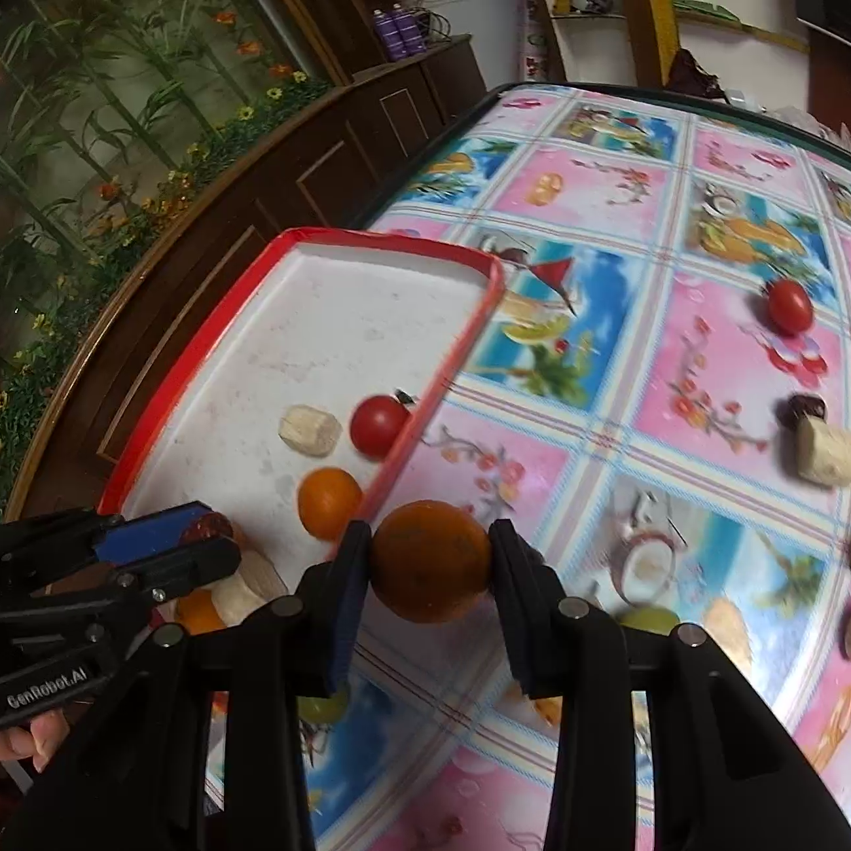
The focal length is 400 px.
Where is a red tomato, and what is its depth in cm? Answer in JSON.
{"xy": [378, 417], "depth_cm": 19.6}
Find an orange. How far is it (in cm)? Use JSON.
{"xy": [429, 554], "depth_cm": 10.0}
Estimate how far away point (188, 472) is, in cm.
25.5
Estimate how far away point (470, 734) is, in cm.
14.1
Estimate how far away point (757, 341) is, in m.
0.17
